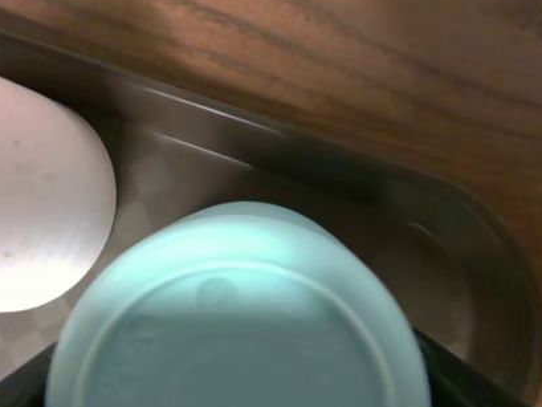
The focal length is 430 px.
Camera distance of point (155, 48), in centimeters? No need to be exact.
15 cm
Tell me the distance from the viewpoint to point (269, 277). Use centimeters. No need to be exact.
7 cm
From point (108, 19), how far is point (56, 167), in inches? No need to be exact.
3 in
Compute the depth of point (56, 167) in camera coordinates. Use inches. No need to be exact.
4 in
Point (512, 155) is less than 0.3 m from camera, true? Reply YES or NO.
YES
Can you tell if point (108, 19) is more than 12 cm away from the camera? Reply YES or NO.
YES
